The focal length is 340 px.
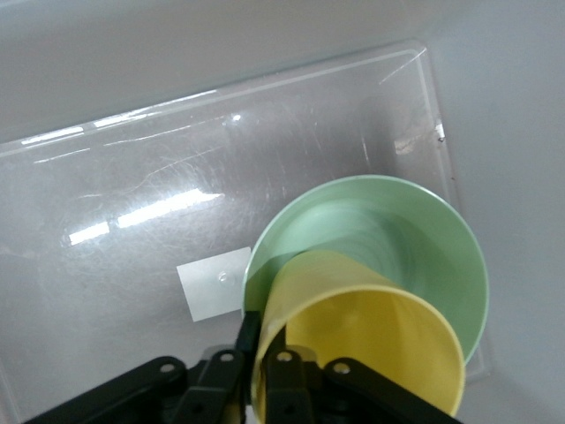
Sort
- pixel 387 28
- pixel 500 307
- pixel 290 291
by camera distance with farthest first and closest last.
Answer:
pixel 500 307
pixel 387 28
pixel 290 291

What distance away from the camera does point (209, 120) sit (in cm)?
19.7

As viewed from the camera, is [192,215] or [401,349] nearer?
[401,349]

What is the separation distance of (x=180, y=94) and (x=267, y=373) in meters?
0.154

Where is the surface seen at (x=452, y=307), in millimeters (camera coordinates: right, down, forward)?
(89, 49, 180)

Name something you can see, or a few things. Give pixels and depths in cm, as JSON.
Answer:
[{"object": "white label", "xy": [213, 284], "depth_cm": 20.6}]

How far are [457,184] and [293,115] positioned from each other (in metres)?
0.109

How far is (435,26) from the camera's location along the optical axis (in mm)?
181

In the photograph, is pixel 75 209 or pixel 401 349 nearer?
pixel 401 349

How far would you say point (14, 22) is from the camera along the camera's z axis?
0.577 feet

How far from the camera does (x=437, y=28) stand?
183 mm

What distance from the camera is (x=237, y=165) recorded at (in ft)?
0.658

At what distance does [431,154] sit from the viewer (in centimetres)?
20.8

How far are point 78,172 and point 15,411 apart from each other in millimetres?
149

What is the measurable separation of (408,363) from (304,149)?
124 millimetres

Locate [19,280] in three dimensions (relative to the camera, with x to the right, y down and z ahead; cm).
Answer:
(-15.5, 3.8, 19.8)

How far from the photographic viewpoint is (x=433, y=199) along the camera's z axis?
6.56 inches

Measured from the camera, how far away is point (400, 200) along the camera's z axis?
18.3cm
